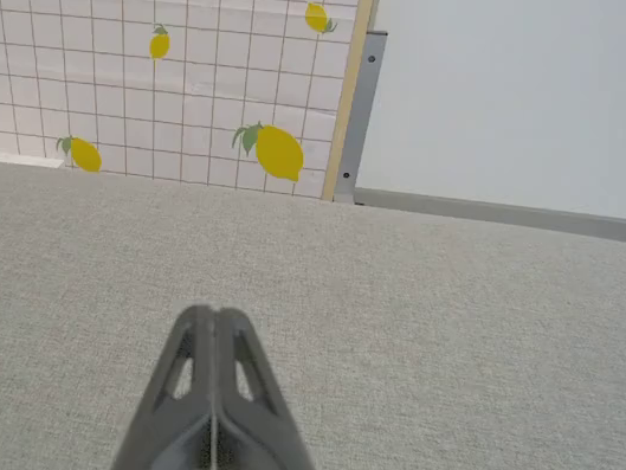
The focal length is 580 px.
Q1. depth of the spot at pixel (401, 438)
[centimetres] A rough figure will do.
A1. Around 26 centimetres.

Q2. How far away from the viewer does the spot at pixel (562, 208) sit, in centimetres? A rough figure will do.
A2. The spot at pixel (562, 208) sits about 120 centimetres away.

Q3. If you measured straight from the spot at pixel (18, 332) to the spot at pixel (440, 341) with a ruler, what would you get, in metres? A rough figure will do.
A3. My estimate is 0.22 metres.

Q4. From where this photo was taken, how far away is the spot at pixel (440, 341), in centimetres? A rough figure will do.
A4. Around 33 centimetres.

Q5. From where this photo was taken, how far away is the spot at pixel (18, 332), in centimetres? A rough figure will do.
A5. 27 centimetres.

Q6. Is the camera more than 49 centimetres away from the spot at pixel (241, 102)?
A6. yes

